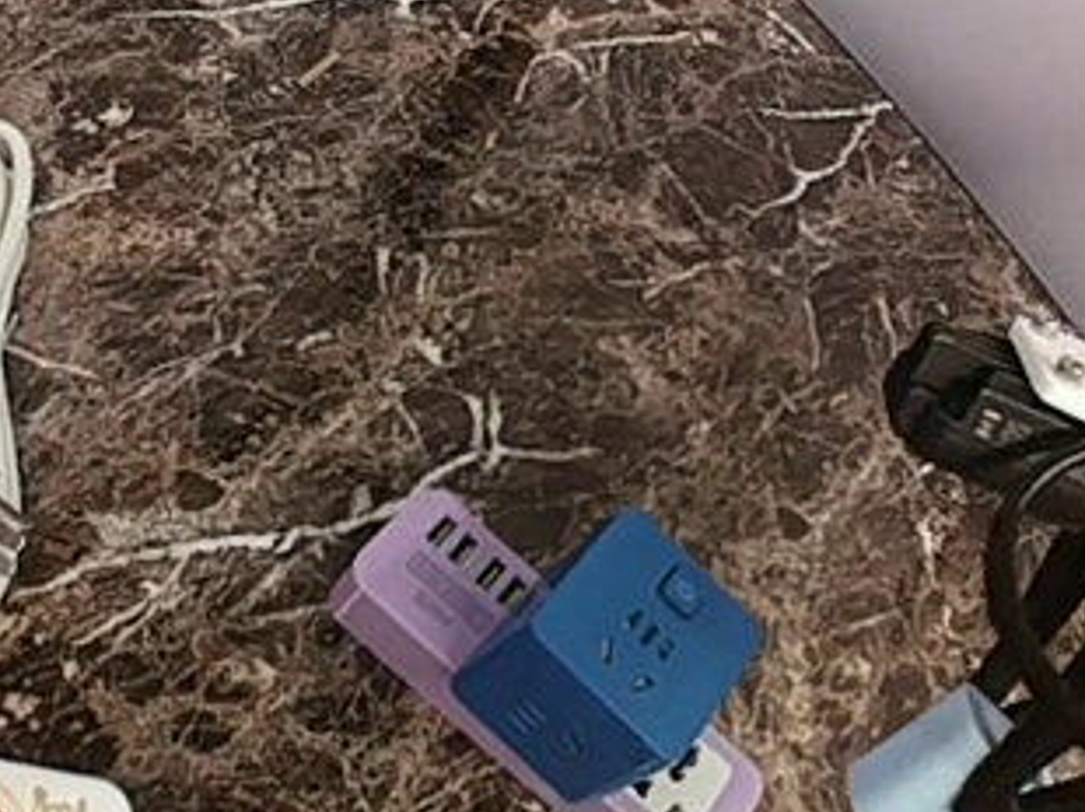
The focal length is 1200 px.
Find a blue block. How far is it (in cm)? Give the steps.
Position in the image: (631, 652)
Endpoints: (526, 760), (705, 573)
Apparent size = sqrt((705 - 526)**2 + (760 - 573)**2) = 259 px
True size ~ 7.9 cm
Depth = focal length * true size / apparent size = 1200 * 7.9 / 259 = 36.6 cm
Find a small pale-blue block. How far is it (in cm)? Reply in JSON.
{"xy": [911, 775], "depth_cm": 29.9}
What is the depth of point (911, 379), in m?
0.250
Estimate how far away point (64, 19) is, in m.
0.471
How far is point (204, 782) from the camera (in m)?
0.358
